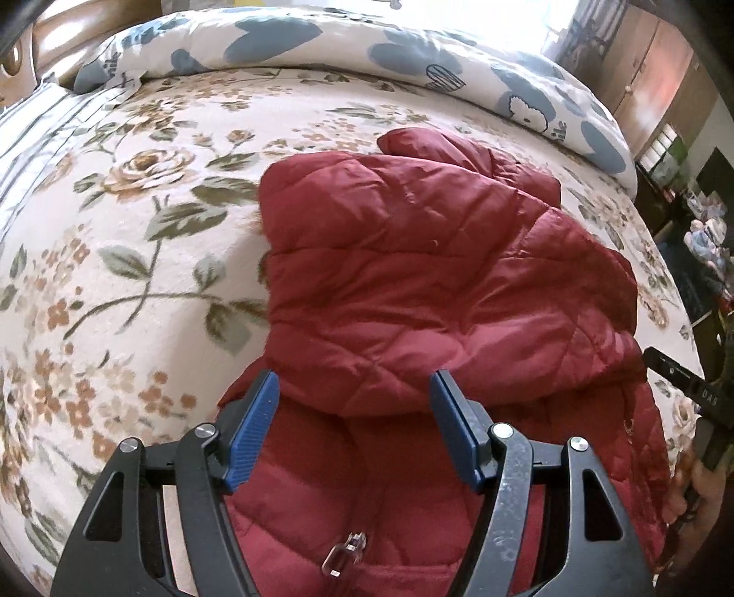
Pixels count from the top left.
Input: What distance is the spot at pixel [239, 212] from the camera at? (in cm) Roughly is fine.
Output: Looks like 25 cm.
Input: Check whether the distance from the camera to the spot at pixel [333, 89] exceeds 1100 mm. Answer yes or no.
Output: No
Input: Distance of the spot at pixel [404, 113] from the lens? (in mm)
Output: The spot at pixel [404, 113] sits about 431 mm away.
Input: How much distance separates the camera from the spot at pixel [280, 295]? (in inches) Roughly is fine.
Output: The camera is 6 in from the spot at pixel [280, 295].
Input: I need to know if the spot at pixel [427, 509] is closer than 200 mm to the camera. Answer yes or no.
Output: Yes
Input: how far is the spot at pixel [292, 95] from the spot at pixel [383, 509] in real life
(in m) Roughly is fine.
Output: ~0.58 m
